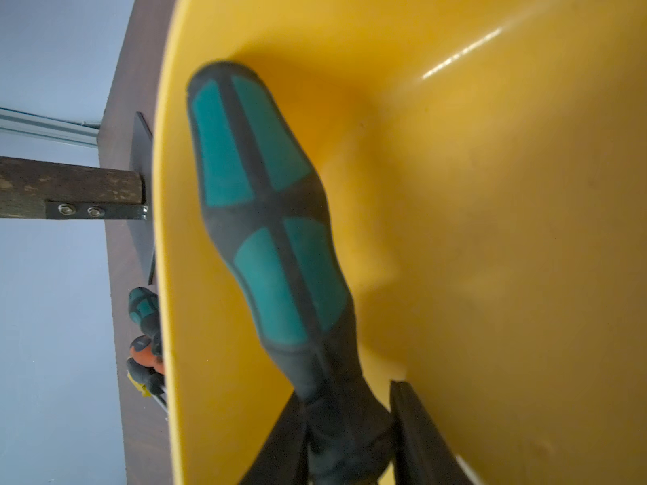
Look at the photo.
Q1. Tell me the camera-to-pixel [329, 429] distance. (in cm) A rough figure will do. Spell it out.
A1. seven centimetres

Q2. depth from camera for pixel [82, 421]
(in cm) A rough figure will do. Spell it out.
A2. fifty-two centimetres

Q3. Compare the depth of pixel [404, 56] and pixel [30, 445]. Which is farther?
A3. pixel [30, 445]

